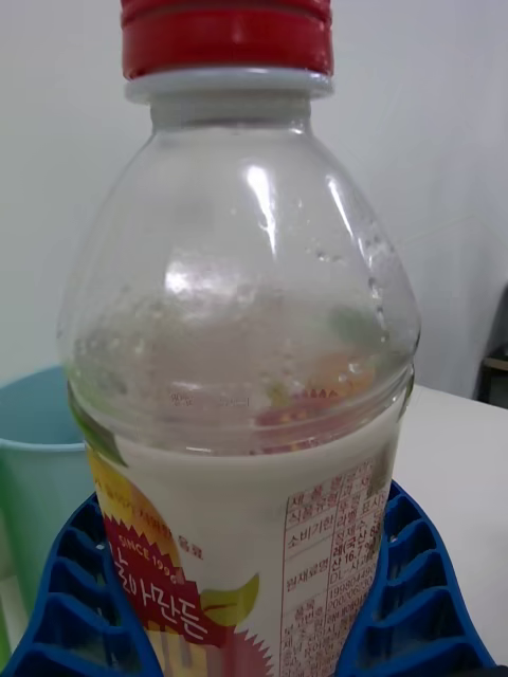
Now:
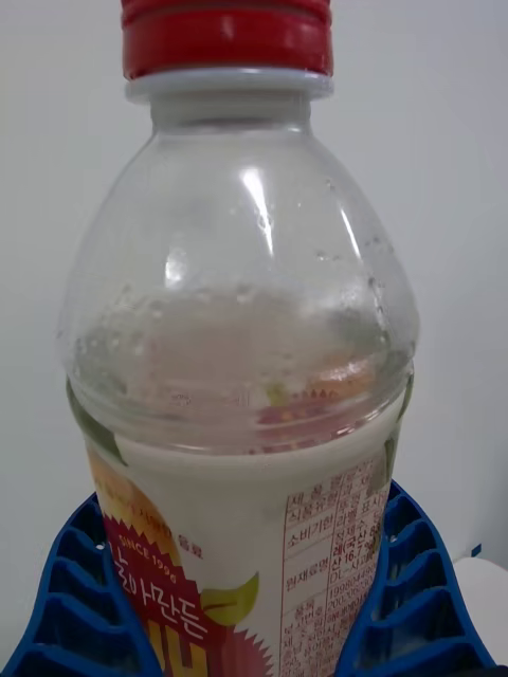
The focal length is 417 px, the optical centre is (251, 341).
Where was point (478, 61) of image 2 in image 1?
out of view
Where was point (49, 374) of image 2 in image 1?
[95, 184]
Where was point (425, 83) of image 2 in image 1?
out of view
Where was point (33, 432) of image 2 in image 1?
[87, 226]
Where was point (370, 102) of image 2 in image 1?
out of view
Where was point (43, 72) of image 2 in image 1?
out of view
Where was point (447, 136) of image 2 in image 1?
[361, 28]
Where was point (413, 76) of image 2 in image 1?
out of view
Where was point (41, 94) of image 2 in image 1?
out of view
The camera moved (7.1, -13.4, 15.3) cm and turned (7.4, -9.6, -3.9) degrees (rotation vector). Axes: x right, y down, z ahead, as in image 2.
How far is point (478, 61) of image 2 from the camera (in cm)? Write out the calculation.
Match in image 1: out of view, so can't triangulate
Estimated depth: about 47.5 cm
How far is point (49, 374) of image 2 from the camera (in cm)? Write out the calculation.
Match in image 1: (95, 184)
Lens distortion: small
Without the rotation = (95, 184) rotated by (-7.4, 9.6, 3.9) degrees = (183, 241)
Parallax in x = 183 - 49 = 134 px
Pixels from centre = 183 - 251 = -68 px
Depth = (focal length * move right - pixels from centre * move ahead) / parallax = (417 * 7.1 - (-68) * 15.3) / 134 = (2960.7 - (-1040.4)) / 134 = 4001.1 / 134 = 29.9 cm
